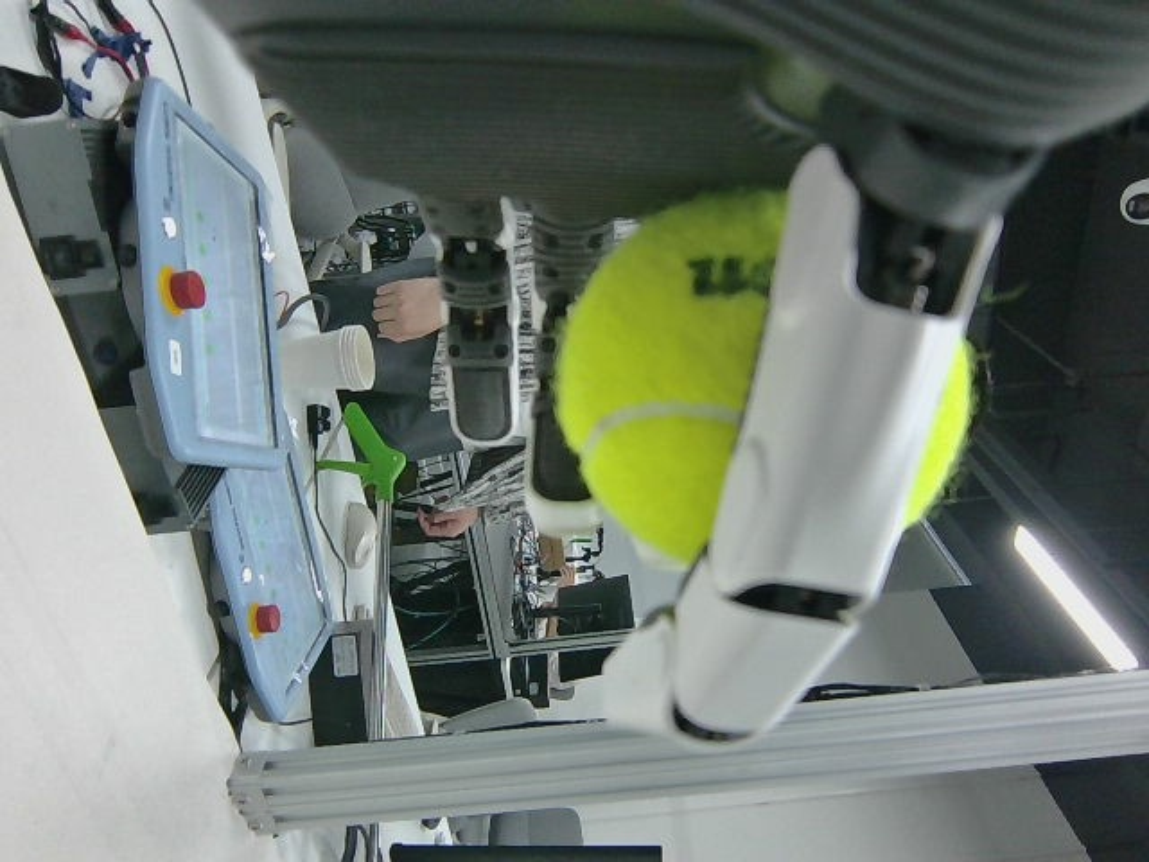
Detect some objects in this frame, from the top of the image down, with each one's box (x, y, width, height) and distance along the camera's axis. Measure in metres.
1. white paper cup: [280, 325, 95, 66], 0.967 m
2. green plastic object: [316, 402, 92, 101], 1.168 m

